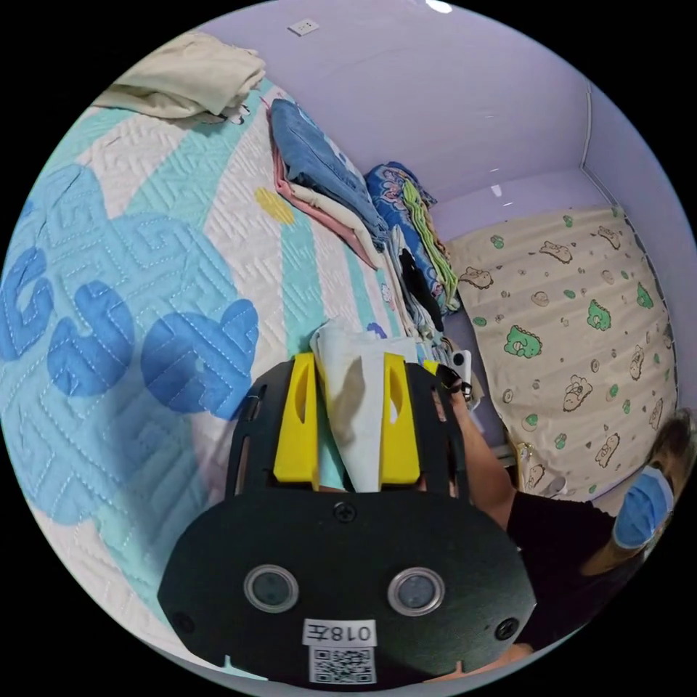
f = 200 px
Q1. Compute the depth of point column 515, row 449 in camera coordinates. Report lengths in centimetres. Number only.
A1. 86.1

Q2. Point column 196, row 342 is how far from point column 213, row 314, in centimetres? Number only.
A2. 2.4

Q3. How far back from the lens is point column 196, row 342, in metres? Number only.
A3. 0.102

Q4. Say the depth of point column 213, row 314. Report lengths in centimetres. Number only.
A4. 11.6

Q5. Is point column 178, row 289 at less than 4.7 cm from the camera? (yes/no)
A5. No.

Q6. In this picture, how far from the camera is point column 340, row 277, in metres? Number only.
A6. 0.308

